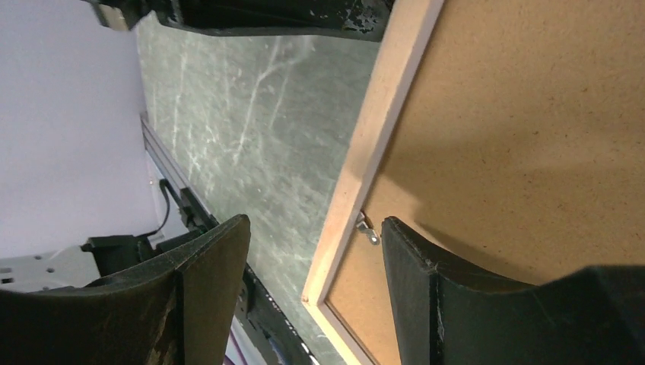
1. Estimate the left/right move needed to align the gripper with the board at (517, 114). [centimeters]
right by 6.9 centimeters
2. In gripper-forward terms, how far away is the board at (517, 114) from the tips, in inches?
0.2 inches
